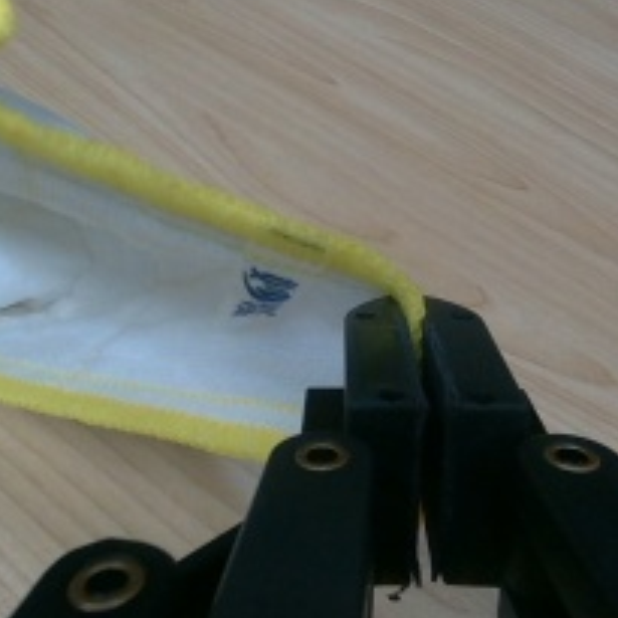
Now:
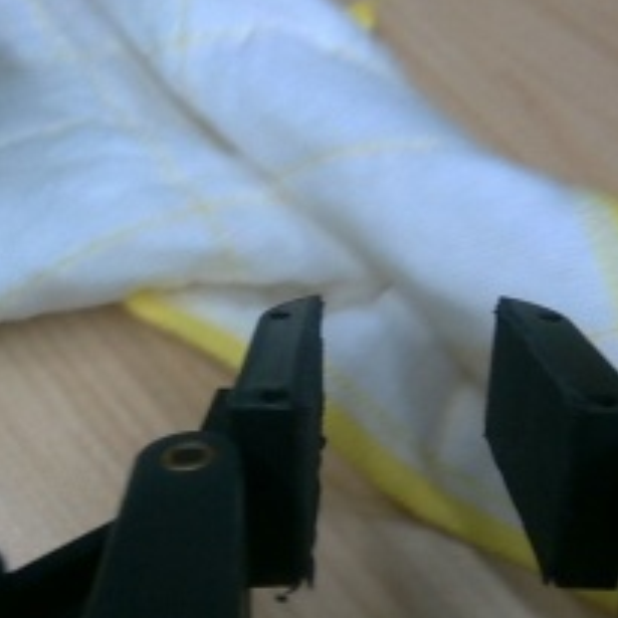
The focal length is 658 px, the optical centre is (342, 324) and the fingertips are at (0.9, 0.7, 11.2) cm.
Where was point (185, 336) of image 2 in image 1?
out of view
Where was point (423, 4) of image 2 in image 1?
[138, 67]
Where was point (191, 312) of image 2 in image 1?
out of view
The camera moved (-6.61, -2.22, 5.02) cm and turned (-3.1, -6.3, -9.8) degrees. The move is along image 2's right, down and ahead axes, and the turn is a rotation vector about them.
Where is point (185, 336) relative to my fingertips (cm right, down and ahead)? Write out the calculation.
Match in image 1: out of view, so can't triangulate
Depth by eye ≈ 15.5 cm
Right of the camera = (x − centre x) × depth / focal length = (185 − 342) × 15.5 / 658 = -3.7 cm
Down from the camera = (y − centre y) × depth / focal length = (336 − 324) × 15.5 / 658 = 0.3 cm
Offset = (right, down, depth) − fingertips = (-3.7, 0.3, 15.5) − (0.9, 0.7, 11.2) = (-4.6, -0.4, 4.3) cm
Between the fingers? no
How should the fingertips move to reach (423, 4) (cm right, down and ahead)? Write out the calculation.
Match in image 1: (138, 67)
Lens distortion: small
Corrected for the turn = (138, 67) rotated by (3.1, 6.3, 9.8) degrees = (260, 7)
Shift in x = 260 − 423 = -163 px
Pixels from centre = 260 − 342 = -82 px
Depth = (focal length × move right − pixels from centre × move ahead) / shift = (658 × (-6.61) − (-82) × 5.02) / (-163) = (-4349.38 − (-411.64)) / (-163) = -3937.74 / (-163) = 24.2 cm
Right of the camera = (x − centre x) × depth / focal length = (423 − 342) × 24.2 / 658 = 3.0 cm
Down from the camera = (y − centre y) × depth / focal length = (4 − 324) × 24.2 / 658 = -11.8 cm
Offset = (right, down, depth) − fingertips = (3.0, -11.8, 24.2) − (0.9, 0.7, 11.2) = (2.1, -12.5, 13.0) cm
Between the fingers? no
